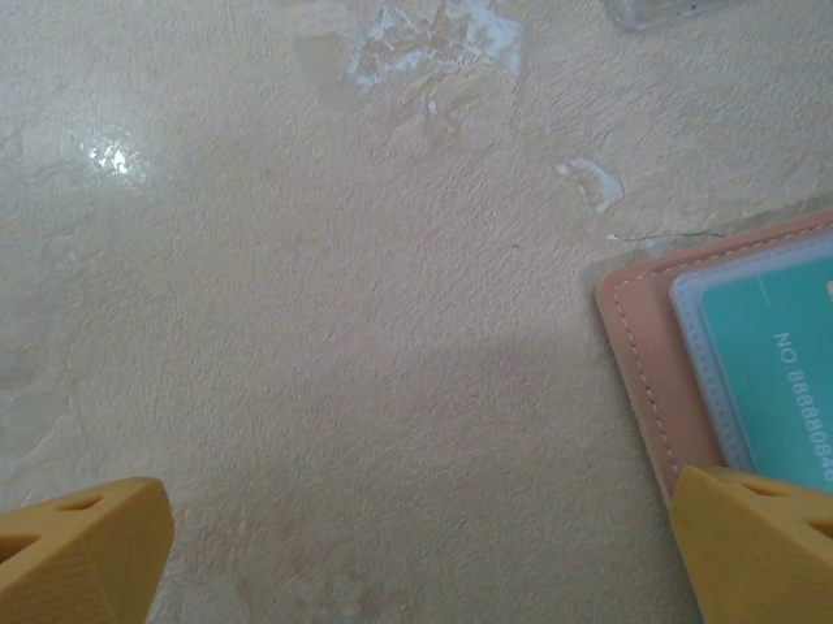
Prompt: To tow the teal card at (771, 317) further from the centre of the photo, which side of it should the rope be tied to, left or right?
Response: Right.

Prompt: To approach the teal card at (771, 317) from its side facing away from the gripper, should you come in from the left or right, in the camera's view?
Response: Right.

